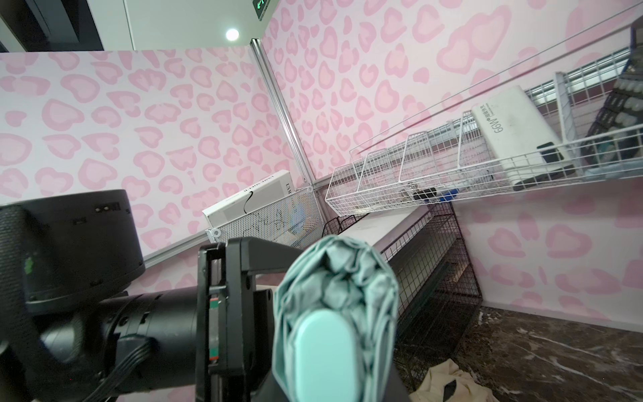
What distance is point (482, 216) from the camera at? Use millimeters. Leave out the unit. 490
How far does point (173, 258) lie from the point of view of this shot? Use millimeters. Leave out the unit. 637
Tell me the distance from the camera to point (422, 85). Use millimeters. Leave out the unit. 500
Who's farther from the camera here, point (440, 344) or point (170, 133)? point (170, 133)
